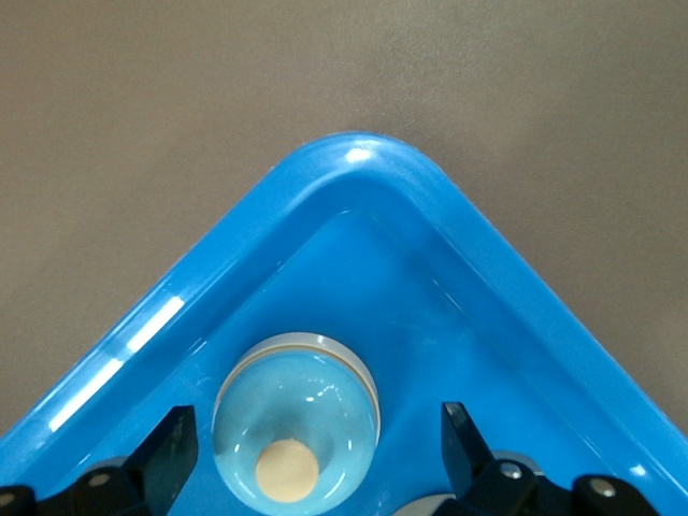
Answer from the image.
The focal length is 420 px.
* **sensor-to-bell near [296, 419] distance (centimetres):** 13.5
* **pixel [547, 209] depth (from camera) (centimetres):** 16.8
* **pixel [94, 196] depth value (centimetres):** 16.6
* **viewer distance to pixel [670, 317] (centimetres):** 17.3
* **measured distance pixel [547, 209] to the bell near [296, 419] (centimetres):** 12.7
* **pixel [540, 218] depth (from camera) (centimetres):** 16.9
